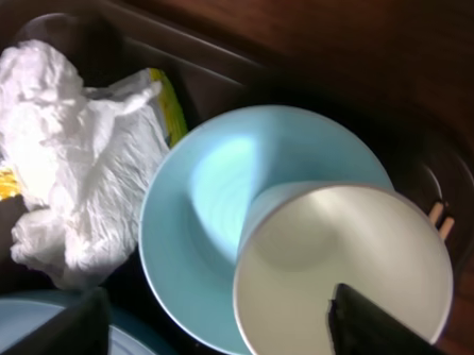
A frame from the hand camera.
Input: Determine the left-right offset of the white tissue paper at 85,148 from the fingertips.
Output: 0.057 m to the left
Input: How far sideways, vertically and forward or back is the brown serving tray at 116,41 from the tool tip?
Output: 0.056 m to the left / 0.066 m up / 0.141 m forward
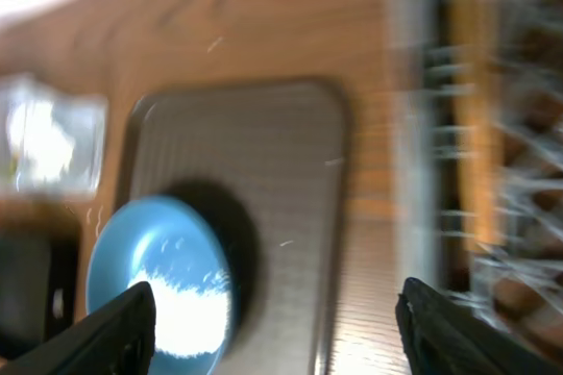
Input: Determine the left-right offset of the light-blue bowl at 156,240 from the fingertips.
Output: 0.137 m to the left
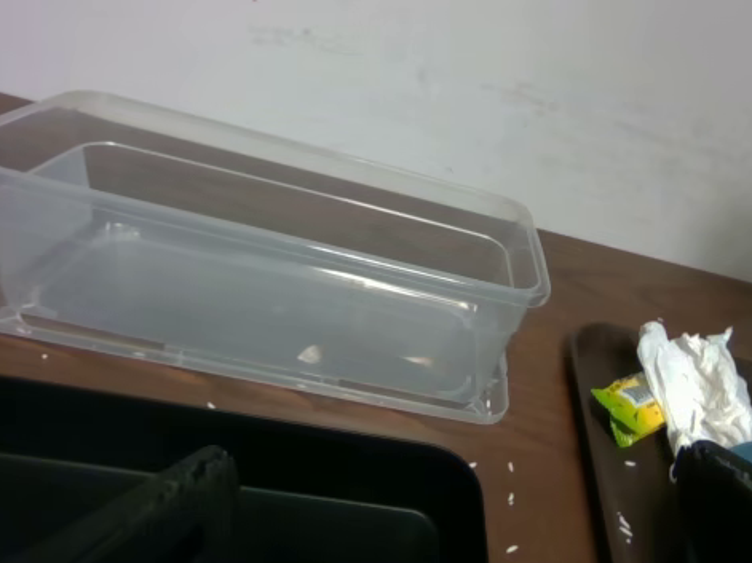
Input: Determine the left-right offset of the white tissue paper at 700,389 from the fingertips.
Output: 0.171 m to the right
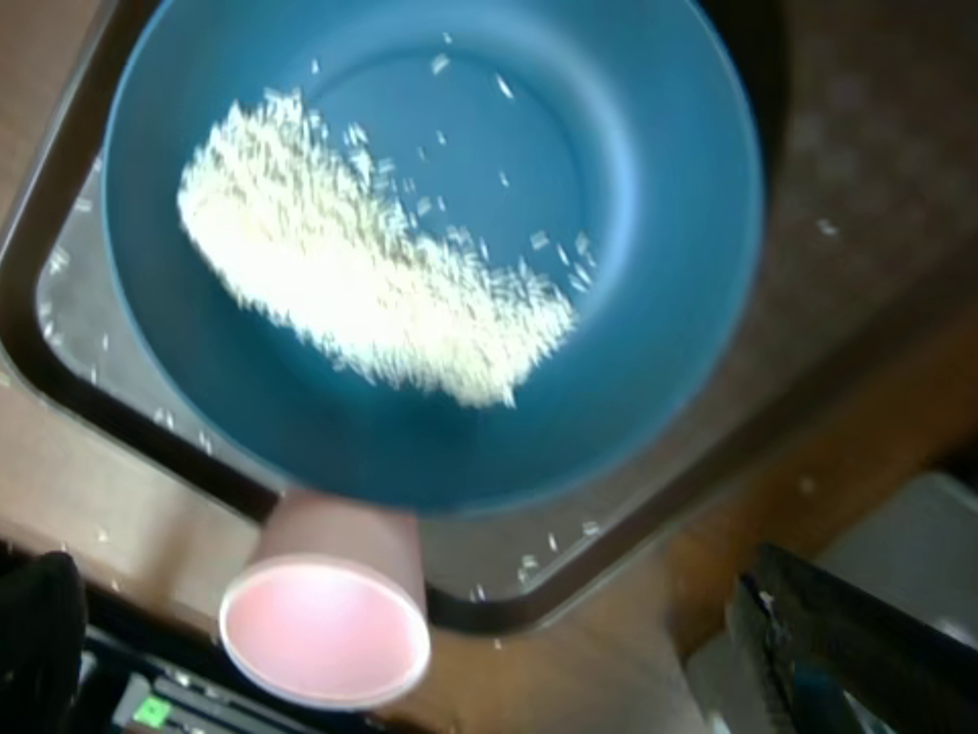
Input: Determine the left-right offset of the rice at 432,323 from the fingertips.
Output: 0.013 m to the right
